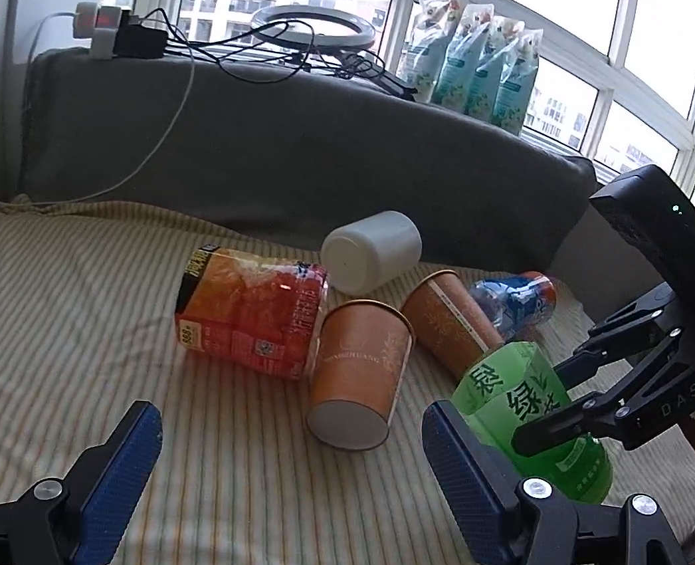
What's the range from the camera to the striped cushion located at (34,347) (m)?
0.23 metres.
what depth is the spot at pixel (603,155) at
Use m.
1.39 metres.
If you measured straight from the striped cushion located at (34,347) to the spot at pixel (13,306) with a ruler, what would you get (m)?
0.06 metres.
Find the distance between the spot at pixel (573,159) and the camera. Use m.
0.57 metres.
